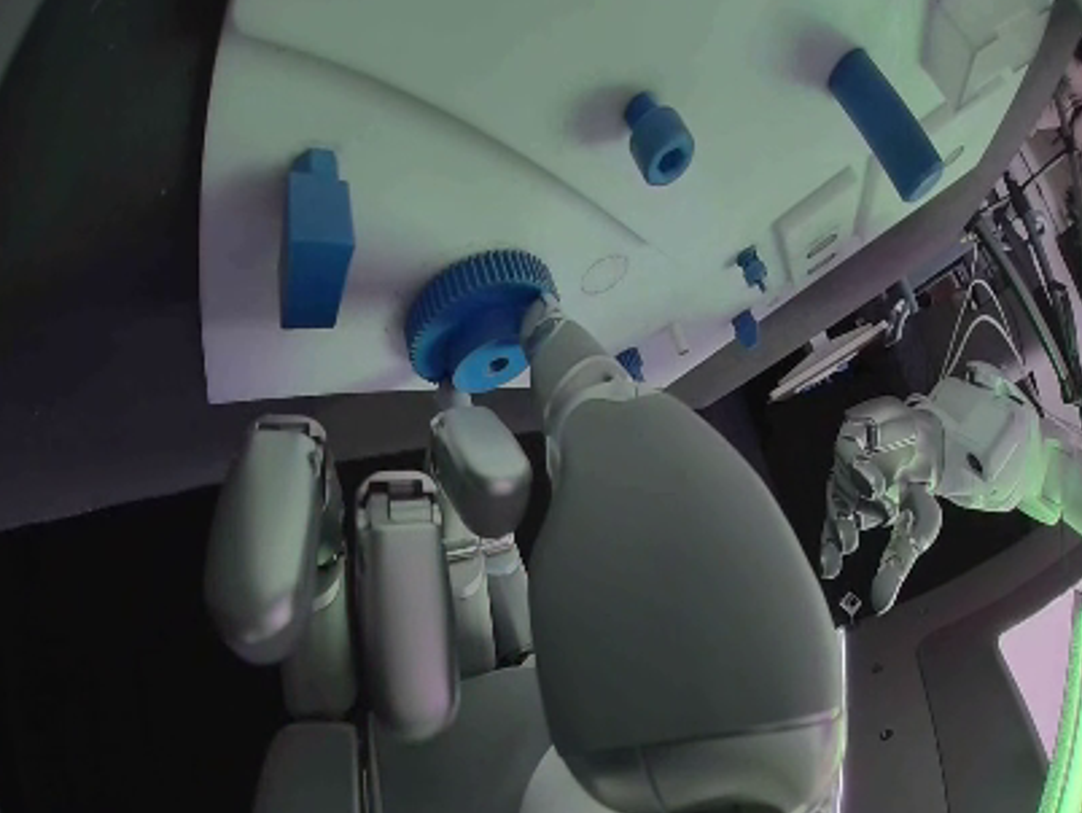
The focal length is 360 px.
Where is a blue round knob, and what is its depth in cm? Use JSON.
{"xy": [663, 144], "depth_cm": 6.3}
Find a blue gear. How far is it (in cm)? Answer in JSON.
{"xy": [466, 324], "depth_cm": 11.7}
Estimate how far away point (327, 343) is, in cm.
10.9
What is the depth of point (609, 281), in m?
0.157
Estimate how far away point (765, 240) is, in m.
0.176
